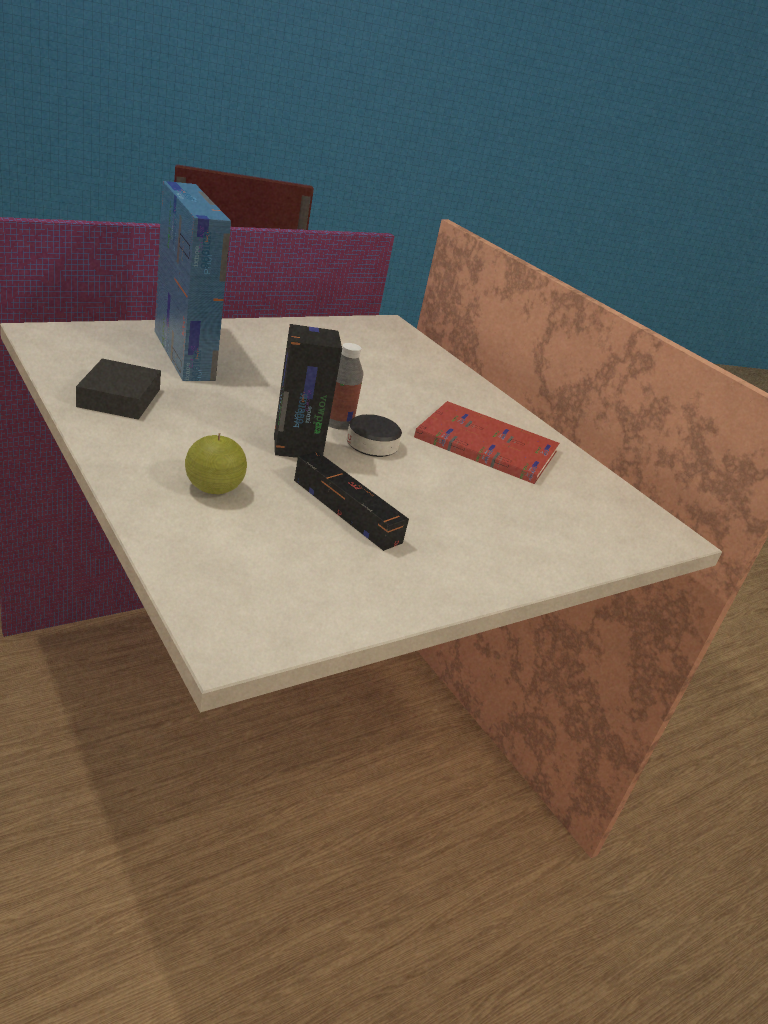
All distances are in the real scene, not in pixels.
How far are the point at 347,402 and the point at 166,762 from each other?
881 mm

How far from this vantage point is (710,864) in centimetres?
178.1

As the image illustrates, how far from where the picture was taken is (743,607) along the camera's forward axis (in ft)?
8.70

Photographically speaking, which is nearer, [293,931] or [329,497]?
[329,497]

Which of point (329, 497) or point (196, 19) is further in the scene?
point (196, 19)

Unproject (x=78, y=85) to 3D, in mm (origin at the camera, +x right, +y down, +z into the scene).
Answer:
(-1208, -1686, 3310)

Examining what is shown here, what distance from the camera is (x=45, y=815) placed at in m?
1.57

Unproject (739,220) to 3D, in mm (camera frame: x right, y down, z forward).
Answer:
(1805, -1480, 4252)

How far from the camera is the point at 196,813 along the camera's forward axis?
1.64 metres

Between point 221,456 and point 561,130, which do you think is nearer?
point 221,456

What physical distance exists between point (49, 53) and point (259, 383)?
101.72 inches

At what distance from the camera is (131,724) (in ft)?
5.88

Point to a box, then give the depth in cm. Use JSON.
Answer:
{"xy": [191, 279], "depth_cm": 131.6}

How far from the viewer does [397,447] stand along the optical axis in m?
1.33

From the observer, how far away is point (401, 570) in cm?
107.5

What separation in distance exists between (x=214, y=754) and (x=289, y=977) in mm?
491

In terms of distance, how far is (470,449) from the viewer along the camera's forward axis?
136.8 centimetres

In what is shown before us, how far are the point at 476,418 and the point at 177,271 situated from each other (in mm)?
561
